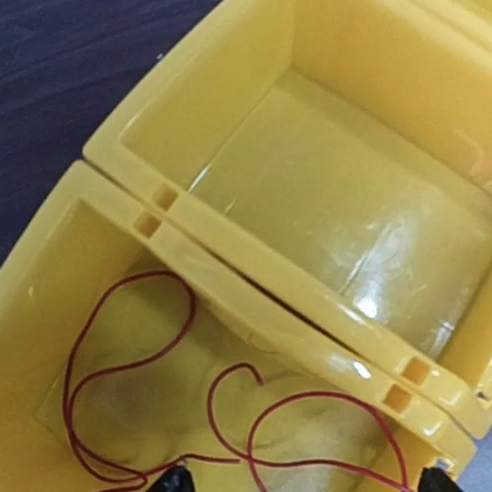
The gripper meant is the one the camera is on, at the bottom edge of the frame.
Operator: Estimate how much forward motion is left before the fingertips draw even with the yellow bin at (x=364, y=158). Tell me briefly.
Robot: Looks like 0.154 metres.
Operator: In the tool frame, what's the up-or-down component of the offset to the yellow bin at (x=364, y=158) from the tool axis? Tell me briefly.
Robot: It's 0.043 metres up.
Operator: lateral offset of the yellow bin at (x=364, y=158) from the end effector's fingertips. Tell me briefly.
Robot: Best guess: 0.029 metres right.
